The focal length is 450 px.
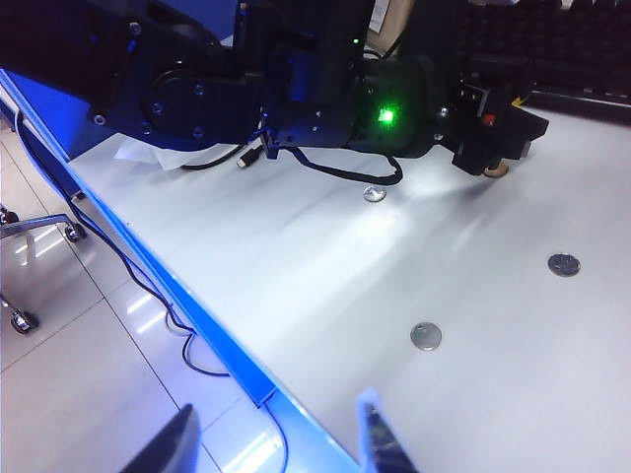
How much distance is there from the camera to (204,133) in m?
0.240

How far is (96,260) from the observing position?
1.651 meters

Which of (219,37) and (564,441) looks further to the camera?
(219,37)

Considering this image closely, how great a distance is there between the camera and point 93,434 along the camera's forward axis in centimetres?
118.0

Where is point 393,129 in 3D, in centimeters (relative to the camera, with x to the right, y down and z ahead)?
(4.5, -6.5, 27.7)

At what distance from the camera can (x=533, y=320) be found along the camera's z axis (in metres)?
0.272

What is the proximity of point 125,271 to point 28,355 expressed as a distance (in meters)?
0.381

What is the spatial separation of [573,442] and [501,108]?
0.620 ft

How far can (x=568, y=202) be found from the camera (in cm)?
32.7

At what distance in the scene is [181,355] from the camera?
50.84 inches

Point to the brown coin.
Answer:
[495,170]

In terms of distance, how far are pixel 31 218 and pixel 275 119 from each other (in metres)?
2.066

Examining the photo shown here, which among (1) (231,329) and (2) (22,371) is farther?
(2) (22,371)

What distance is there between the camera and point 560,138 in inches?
14.68

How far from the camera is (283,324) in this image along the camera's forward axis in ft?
1.012

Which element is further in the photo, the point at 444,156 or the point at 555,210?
the point at 444,156

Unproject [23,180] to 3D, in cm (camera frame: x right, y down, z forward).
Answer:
(-142.0, -25.9, 214.5)

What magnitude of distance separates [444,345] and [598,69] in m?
0.263
